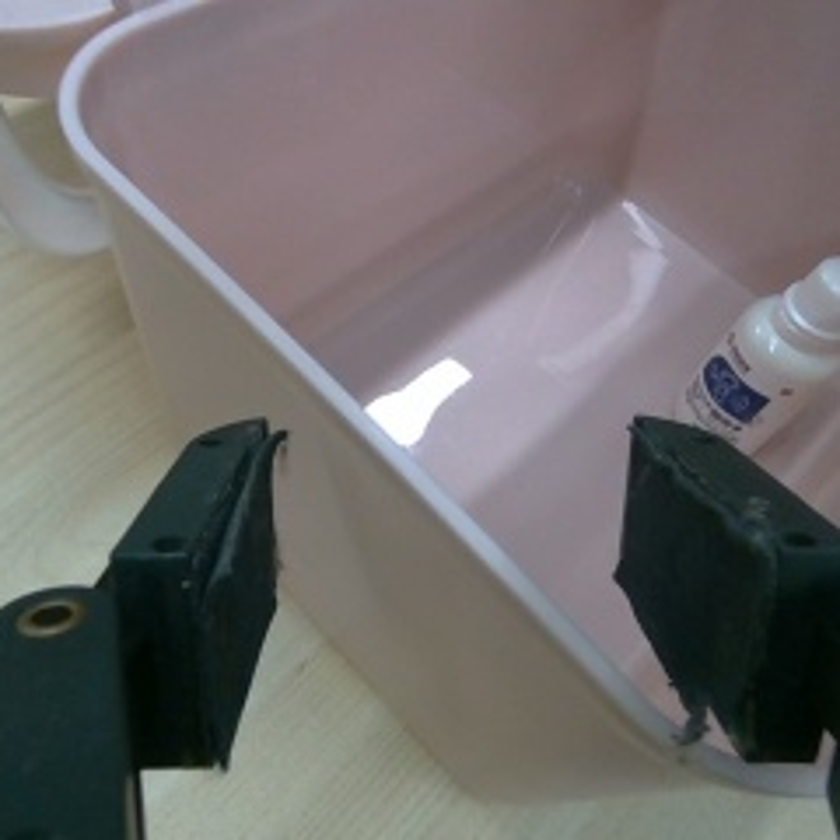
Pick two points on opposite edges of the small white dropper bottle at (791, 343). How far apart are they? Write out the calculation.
Actual size ≈ 2.9 cm
Opposite edges: (754, 306), (829, 381)
Size in the image = √((829 - 754)² + (381 - 306)²) = 106 px
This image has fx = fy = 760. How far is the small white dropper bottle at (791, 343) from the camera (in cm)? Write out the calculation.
Depth = focal length · actual size / size in the image = 760 · 2.9 / 106 = 20.8 cm
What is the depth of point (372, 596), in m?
0.138
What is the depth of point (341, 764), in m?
0.195
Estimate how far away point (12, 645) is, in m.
0.061
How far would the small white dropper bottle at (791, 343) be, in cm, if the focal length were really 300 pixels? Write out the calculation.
Depth = focal length · actual size / size in the image = 300 · 2.9 / 106 = 8.2 cm
